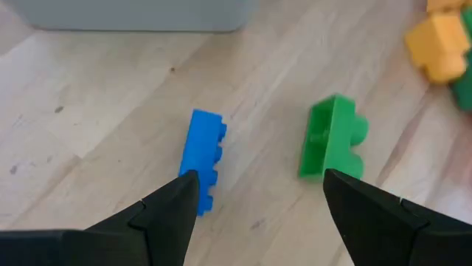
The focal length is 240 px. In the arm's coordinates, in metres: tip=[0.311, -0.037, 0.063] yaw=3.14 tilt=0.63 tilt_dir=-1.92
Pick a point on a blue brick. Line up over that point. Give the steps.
Blue brick: at (207, 128)
Going straight down, the gripper lands at: (227, 183)
Gap right in the picture: about -0.019 m
Gap up in the picture: about 0.033 m
Picture right, in the arm's axes = (cos(yaw), sin(yaw)) = (cos(3.14), sin(3.14)) = (-1.000, 0.002)
Picture up, in the arm's axes = (-sin(yaw), cos(yaw)) = (-0.002, -1.000)
Move = gap right * picture right + gap up * picture up = -0.019 * (-1.000, 0.002) + 0.033 * (-0.002, -1.000) = (0.019, -0.033) m
Target = tip + move = (0.311, -0.037) + (0.019, -0.033) = (0.330, -0.070) m
Length of the move = sqrt(0.019^2 + (-0.033)^2) = 0.038 m
Lined up to begin with (within 0.02 m)? 0.038 >= 0.02, so no
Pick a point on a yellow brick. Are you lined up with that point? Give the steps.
Yellow brick: at (438, 43)
Going straight down, the gripper lands at: (227, 183)
Gap right in the picture: about 0.185 m
Gap up in the picture: about 0.122 m
Picture right, in the arm's axes = (cos(yaw), sin(yaw)) = (cos(3.14), sin(3.14)) = (-1.000, 0.002)
Picture up, in the arm's axes = (-sin(yaw), cos(yaw)) = (-0.002, -1.000)
Move = gap right * picture right + gap up * picture up = 0.185 * (-1.000, 0.002) + 0.122 * (-0.002, -1.000) = (-0.185, -0.122) m
Target = tip + move = (0.311, -0.037) + (-0.185, -0.122) = (0.126, -0.159) m
Length of the move = sqrt((-0.185)^2 + (-0.122)^2) = 0.222 m
Lined up (within 0.02 m)? 0.222 >= 0.02, so no
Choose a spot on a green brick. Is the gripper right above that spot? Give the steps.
Green brick: at (338, 128)
Going straight down, the gripper lands at: (227, 183)
Gap right in the picture: about 0.073 m
Gap up in the picture: about 0.038 m
Picture right, in the arm's axes = (cos(yaw), sin(yaw)) = (cos(3.14), sin(3.14)) = (-1.000, 0.002)
Picture up, in the arm's axes = (-sin(yaw), cos(yaw)) = (-0.002, -1.000)
Move = gap right * picture right + gap up * picture up = 0.073 * (-1.000, 0.002) + 0.038 * (-0.002, -1.000) = (-0.073, -0.038) m
Target = tip + move = (0.311, -0.037) + (-0.073, -0.038) = (0.238, -0.075) m
Length of the move = sqrt((-0.073)^2 + (-0.038)^2) = 0.082 m
Lined up (within 0.02 m)? 0.082 >= 0.02, so no
